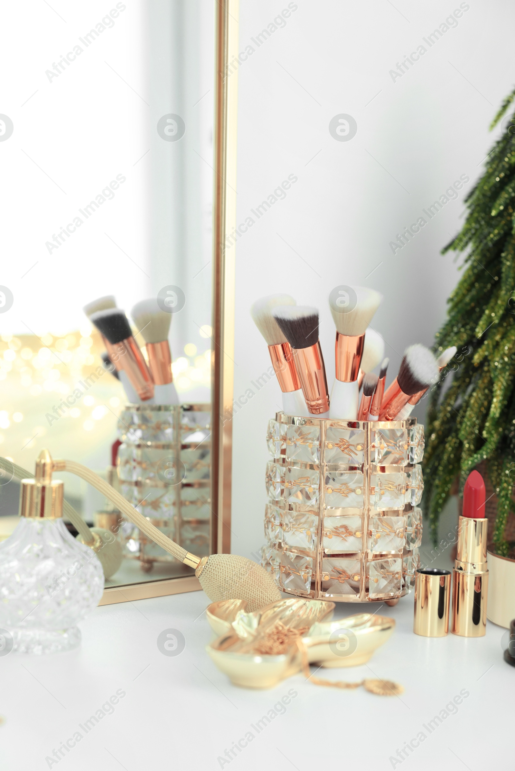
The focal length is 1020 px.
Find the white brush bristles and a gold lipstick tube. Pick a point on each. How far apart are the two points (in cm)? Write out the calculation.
White brush bristles: at (268, 318), depth ≈ 62.9 cm
Gold lipstick tube: at (469, 578), depth ≈ 60.7 cm
Gap in the image plane ≈ 19.7 cm
Depth gap = 62.9 − 60.7 = 2.2 cm
Distance = √(gap in the image plane² + depth gap²) = √(19.7² + 2.2²) = 19.8 cm
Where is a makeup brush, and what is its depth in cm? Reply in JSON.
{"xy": [351, 348], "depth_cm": 61.9}
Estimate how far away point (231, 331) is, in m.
0.705
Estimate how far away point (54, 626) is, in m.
0.554
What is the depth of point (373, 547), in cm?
61.6
